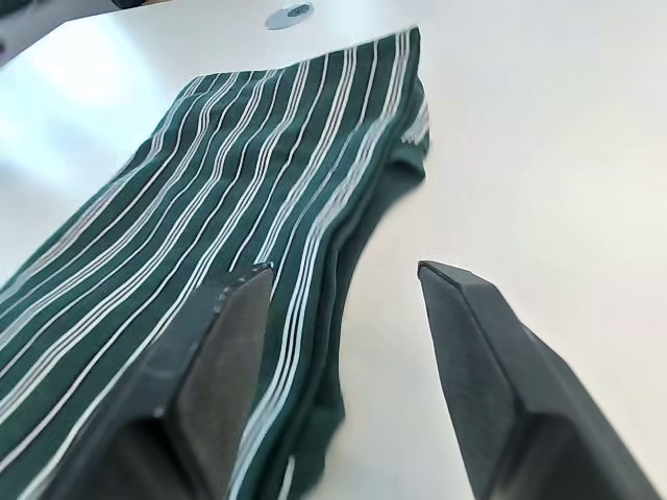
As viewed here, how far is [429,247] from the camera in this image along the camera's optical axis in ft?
0.529

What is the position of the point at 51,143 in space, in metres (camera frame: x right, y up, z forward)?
(-0.340, 0.146, 0.374)

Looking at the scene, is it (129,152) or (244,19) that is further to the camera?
(244,19)

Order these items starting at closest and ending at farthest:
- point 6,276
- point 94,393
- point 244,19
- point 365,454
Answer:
point 365,454 → point 94,393 → point 6,276 → point 244,19

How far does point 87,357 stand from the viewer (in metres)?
0.172

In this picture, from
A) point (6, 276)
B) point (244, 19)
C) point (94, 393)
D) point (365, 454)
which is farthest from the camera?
point (244, 19)

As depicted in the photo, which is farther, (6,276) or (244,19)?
(244,19)

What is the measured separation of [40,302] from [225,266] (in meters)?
0.138

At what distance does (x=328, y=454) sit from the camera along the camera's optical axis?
0.121 m

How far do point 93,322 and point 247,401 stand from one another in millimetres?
159

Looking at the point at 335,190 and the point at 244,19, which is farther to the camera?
the point at 244,19

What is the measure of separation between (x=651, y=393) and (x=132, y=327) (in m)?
0.234

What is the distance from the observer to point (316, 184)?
0.200 metres

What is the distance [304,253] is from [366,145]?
0.288 ft

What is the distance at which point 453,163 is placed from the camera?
191 mm

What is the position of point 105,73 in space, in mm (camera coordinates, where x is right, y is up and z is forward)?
(-344, 286, 468)

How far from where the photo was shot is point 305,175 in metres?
0.210

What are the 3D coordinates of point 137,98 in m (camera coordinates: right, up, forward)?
(-0.239, 0.200, 0.378)

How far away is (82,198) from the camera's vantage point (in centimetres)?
27.9

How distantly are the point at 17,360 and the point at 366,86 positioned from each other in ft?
0.952

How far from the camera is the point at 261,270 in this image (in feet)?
0.304

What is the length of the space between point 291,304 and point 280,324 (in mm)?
11

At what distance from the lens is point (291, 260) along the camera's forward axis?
0.557 feet
